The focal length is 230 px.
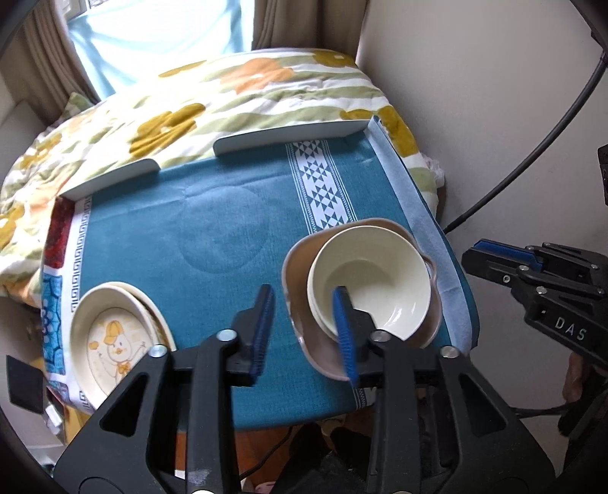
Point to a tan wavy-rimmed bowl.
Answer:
[299, 334]

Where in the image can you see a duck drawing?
(114, 342)

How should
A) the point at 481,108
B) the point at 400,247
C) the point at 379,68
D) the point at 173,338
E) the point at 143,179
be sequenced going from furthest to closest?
the point at 379,68
the point at 481,108
the point at 143,179
the point at 173,338
the point at 400,247

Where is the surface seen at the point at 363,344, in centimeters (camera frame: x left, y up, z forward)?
(-2.1, -3.9, 7.6)

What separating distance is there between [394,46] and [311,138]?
783 millimetres

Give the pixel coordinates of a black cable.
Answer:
(534, 154)

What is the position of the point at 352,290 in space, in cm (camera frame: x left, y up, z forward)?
(-3.5, -4.0, 16.5)

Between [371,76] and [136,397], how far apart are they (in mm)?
1267

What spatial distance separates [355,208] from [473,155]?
0.505m

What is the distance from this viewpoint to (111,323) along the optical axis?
0.677ft

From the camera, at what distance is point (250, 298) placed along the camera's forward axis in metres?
0.258

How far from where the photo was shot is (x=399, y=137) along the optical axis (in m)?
0.626

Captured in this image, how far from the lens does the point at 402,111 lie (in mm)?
799

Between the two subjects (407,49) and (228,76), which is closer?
(407,49)

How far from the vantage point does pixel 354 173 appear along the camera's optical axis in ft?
1.132

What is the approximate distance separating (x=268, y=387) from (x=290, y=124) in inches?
25.73

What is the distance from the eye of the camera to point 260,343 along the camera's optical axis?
7.7 cm

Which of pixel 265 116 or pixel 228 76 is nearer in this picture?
pixel 265 116

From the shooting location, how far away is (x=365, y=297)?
163mm

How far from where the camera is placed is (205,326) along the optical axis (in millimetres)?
239

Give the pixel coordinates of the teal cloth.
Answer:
[213, 243]

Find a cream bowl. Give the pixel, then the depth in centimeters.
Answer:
(372,280), 17.0 centimeters
